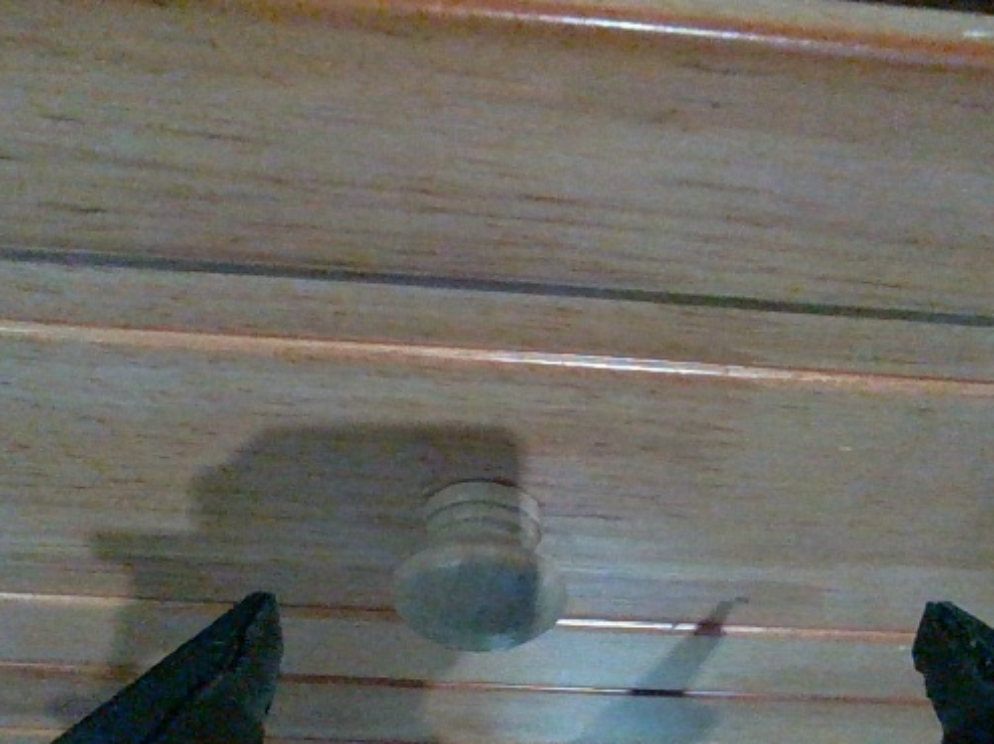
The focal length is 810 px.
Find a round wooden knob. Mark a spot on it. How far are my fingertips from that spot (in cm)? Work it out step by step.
Where the fingertips would meet: at (594, 631), depth ≈ 10.2 cm
Round wooden knob: at (475, 570), depth ≈ 9.8 cm
Forward = object depth - fingertip depth = 9.8 - 10.2 = -0.4 cm
Right of the fingertips ≈ -1.5 cm
Down from the fingertips ≈ -0.8 cm
Distance = √(forward² + right² + down²) = √((-0.4)² + (-1.5)² + (-0.8)²) = 1.7 cm
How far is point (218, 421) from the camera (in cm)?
9.6
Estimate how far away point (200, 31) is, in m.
0.063
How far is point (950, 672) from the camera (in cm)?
9.6
